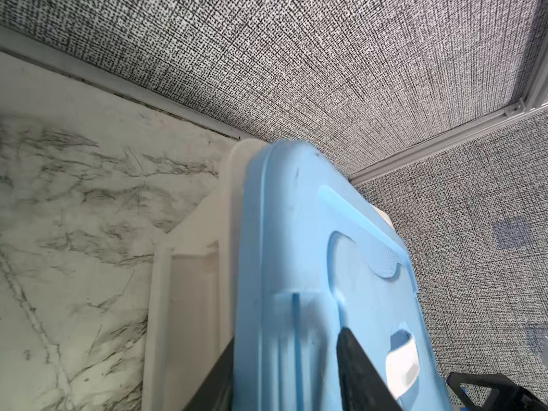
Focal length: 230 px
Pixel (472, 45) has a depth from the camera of 35.8 centimetres.
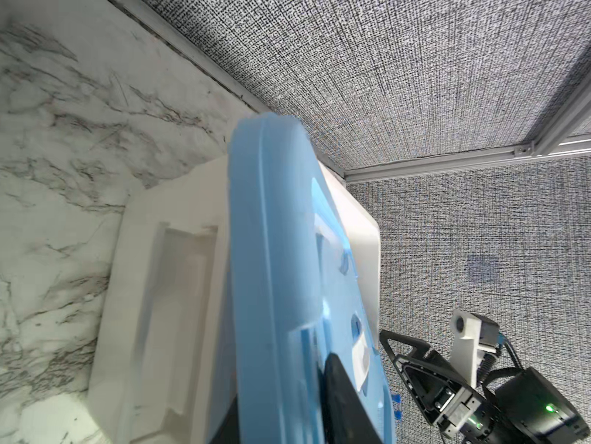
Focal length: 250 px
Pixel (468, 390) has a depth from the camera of 29.9 centimetres.
